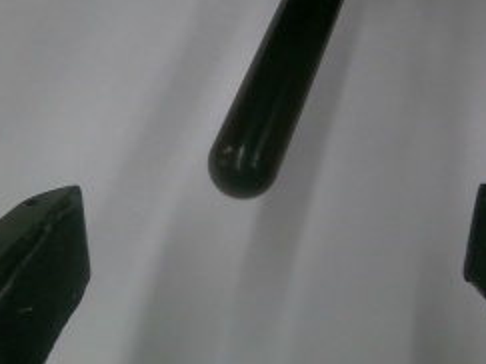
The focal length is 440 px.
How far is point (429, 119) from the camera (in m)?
0.179
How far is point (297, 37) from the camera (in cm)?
10.5
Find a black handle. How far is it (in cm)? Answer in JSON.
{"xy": [255, 139], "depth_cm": 9.3}
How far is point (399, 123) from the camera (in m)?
0.178
